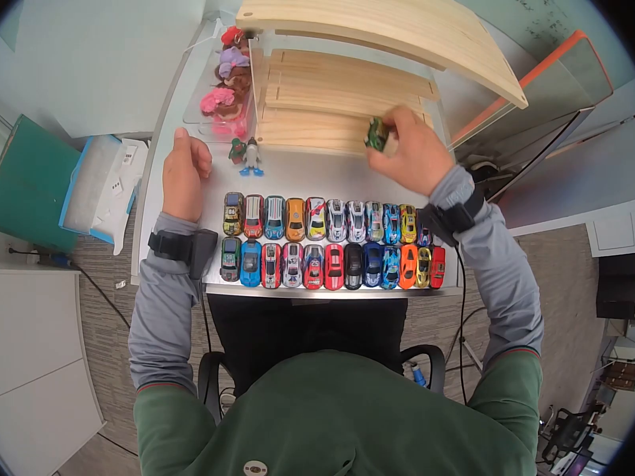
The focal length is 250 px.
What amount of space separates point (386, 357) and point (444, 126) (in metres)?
0.548

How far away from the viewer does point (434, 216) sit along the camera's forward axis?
30.4 cm

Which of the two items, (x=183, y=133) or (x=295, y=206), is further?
(x=295, y=206)

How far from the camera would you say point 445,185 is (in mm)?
263

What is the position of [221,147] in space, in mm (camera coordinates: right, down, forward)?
(-157, -151, 361)

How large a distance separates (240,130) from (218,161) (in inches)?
2.49

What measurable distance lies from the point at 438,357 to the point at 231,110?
26.10 inches

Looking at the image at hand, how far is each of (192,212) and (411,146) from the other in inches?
11.67

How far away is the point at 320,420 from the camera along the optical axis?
9.57 inches

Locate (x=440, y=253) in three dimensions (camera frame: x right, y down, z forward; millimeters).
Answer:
(215, 25, 388)

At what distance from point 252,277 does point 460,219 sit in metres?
0.293

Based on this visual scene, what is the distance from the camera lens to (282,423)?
23.8 cm

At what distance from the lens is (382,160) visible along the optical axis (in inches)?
11.47

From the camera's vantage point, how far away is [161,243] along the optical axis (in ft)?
0.896

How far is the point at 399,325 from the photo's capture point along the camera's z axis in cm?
55.1

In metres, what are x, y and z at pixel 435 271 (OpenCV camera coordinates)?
(0.201, 0.056, 0.378)

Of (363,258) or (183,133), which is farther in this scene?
(363,258)

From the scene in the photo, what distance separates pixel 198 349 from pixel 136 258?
2.629ft

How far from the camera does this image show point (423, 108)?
0.420 m

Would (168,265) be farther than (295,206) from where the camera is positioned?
No

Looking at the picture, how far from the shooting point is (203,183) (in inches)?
13.97
